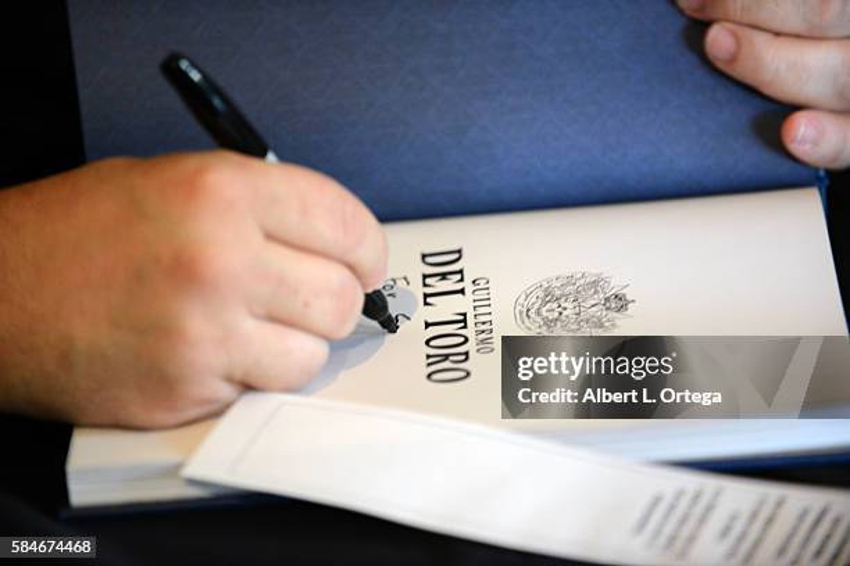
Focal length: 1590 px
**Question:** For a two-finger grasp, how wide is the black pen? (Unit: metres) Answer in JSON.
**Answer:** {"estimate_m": 0.011}

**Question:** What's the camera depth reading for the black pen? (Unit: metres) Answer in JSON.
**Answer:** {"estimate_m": 0.551}

